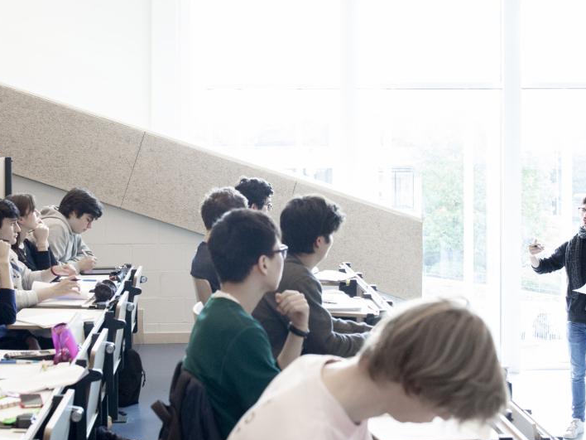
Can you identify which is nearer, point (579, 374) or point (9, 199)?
point (9, 199)

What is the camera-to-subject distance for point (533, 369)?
8.89 m

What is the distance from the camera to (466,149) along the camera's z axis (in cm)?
902

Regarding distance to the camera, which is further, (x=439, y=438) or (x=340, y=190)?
(x=340, y=190)

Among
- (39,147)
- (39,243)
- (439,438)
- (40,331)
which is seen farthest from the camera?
(39,147)

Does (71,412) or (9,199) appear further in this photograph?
(9,199)

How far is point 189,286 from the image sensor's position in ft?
24.6

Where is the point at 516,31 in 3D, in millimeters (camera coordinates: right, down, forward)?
(2130, -1795, 8807)

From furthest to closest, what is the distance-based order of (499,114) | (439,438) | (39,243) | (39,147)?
(499,114)
(39,147)
(39,243)
(439,438)

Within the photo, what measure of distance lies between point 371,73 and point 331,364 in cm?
730

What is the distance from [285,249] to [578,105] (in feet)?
21.8

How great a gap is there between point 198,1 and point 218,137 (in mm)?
1337

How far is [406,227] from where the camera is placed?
25.4 feet

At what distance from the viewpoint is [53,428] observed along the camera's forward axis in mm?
2666

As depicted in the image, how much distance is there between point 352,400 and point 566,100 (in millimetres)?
7845

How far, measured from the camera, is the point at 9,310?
431cm

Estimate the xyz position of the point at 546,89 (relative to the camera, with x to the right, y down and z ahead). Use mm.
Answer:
(2461, -1262, 8972)

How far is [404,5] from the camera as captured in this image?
8916 millimetres

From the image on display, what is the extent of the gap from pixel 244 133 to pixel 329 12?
4.73 feet

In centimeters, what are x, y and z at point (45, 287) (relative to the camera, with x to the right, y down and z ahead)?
(-134, 37, 502)

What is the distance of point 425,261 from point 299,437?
24.7 ft

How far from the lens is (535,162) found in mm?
9006

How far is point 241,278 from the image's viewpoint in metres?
2.76
